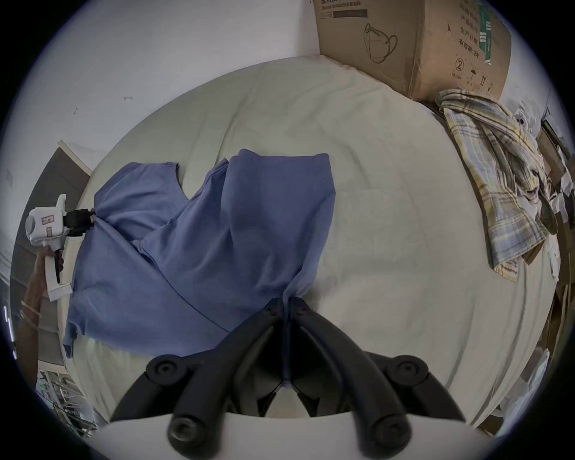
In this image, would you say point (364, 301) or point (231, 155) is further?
point (231, 155)

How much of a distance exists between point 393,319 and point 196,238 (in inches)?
7.27

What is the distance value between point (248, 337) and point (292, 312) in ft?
0.095

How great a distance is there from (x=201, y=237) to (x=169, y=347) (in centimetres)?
11.6

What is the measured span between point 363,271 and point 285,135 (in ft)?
0.605

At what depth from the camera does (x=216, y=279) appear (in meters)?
0.134

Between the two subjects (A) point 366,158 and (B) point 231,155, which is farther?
(B) point 231,155

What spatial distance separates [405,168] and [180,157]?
0.321 metres

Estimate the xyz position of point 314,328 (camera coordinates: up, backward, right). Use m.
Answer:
(-0.046, -0.070, 0.012)

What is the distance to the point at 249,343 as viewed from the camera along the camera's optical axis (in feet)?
0.199

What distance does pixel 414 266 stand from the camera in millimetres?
114

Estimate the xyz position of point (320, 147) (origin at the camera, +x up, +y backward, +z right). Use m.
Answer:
(0.097, -0.182, 0.039)

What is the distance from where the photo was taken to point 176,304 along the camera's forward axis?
13.0 centimetres

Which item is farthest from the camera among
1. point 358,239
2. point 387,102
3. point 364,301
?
point 387,102

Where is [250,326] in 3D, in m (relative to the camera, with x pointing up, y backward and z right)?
(-0.047, -0.074, -0.018)

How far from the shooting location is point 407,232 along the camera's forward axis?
4.99 inches

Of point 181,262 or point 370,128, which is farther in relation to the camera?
point 370,128

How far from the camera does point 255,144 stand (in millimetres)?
201

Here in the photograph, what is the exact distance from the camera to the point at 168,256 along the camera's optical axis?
147mm

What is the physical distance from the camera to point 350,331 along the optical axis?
0.340ft

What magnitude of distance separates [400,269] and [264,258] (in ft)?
0.366

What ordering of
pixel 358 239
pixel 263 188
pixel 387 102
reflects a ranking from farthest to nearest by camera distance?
pixel 387 102
pixel 263 188
pixel 358 239

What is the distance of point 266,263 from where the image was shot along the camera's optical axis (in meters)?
0.135
